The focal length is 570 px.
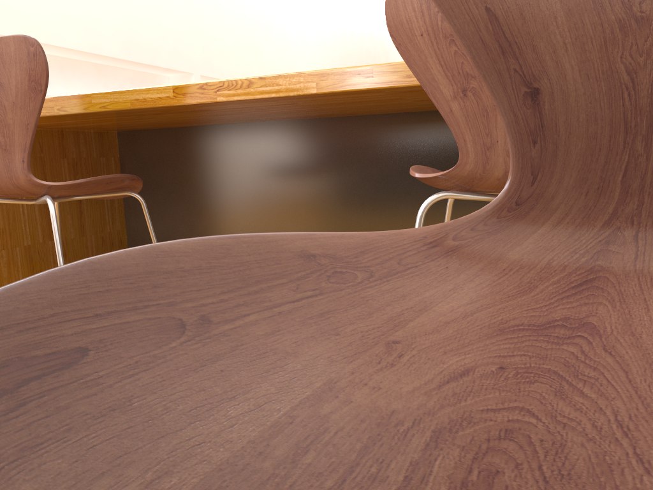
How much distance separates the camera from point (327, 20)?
258 inches

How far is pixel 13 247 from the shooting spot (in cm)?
186

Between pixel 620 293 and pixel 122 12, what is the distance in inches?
148

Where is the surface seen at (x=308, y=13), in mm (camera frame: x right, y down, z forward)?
(-187, -2470, 6043)

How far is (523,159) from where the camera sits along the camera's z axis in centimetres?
25

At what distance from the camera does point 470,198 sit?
90 centimetres

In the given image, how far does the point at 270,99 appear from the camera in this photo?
1.26 m

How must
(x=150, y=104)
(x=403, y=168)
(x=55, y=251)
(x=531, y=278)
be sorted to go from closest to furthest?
(x=531, y=278) < (x=150, y=104) < (x=403, y=168) < (x=55, y=251)

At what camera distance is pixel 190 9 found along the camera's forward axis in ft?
13.4

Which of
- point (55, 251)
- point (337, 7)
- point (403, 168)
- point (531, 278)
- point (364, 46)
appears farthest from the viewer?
point (364, 46)

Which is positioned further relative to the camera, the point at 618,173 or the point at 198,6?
the point at 198,6

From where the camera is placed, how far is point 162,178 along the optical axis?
2245 mm

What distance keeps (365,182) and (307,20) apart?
4.63 meters

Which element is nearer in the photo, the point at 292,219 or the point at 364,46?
the point at 292,219

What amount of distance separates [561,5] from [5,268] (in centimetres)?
196

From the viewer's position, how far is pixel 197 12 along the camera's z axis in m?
4.15

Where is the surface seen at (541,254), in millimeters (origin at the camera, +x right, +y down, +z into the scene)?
(92, 4, 242)

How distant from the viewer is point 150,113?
152 centimetres

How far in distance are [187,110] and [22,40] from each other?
16.2 inches

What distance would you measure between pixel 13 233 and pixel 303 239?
1.91 metres

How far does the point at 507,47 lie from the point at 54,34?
10.7 ft

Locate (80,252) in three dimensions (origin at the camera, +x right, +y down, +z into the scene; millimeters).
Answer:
(-925, 30, 2123)

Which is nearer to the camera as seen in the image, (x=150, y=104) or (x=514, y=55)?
(x=514, y=55)
